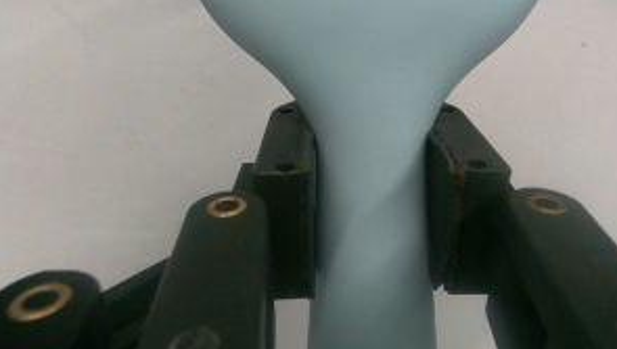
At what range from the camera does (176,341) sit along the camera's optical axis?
5.1cm

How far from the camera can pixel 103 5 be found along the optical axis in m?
0.215

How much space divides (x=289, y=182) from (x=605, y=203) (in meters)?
0.172

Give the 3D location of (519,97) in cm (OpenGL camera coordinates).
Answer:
(10.0, 3.7, -20.8)

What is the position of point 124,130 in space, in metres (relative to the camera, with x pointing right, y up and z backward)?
(-0.074, 0.018, -0.189)

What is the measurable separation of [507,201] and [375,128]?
0.088 feet

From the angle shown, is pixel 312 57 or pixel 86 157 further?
pixel 86 157

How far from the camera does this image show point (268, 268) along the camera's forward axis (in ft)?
0.215

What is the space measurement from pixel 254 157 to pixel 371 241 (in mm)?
106

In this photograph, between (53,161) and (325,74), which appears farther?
(53,161)

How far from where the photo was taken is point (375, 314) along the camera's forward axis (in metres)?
0.086

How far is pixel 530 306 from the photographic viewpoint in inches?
2.47

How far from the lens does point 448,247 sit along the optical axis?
0.079m

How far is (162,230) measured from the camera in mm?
173

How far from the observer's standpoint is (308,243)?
0.081 m

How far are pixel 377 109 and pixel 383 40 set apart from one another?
0.012 m

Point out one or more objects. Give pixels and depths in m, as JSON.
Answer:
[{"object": "brush", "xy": [371, 11], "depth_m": 0.076}]

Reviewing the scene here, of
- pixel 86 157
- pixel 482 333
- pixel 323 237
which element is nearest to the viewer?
pixel 323 237
